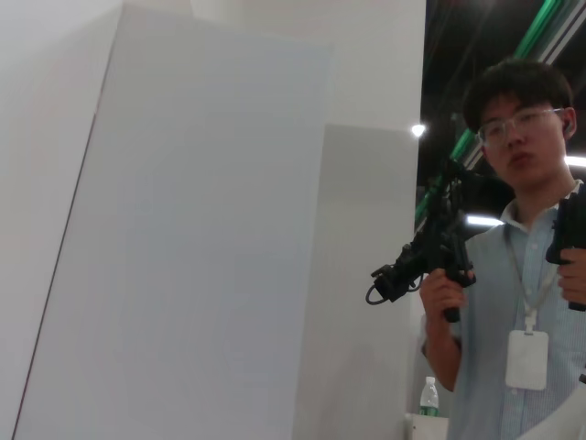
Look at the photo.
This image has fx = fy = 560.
true distance point (191, 420) to point (365, 112): 1.50m
camera depth of point (387, 203): 1.97m
point (214, 424) vs point (365, 112) nearer: point (214, 424)
viewer distance to point (309, 169): 0.93m
depth of point (240, 199): 0.89m
measured depth of point (183, 421): 0.79m
depth of point (191, 420): 0.79m
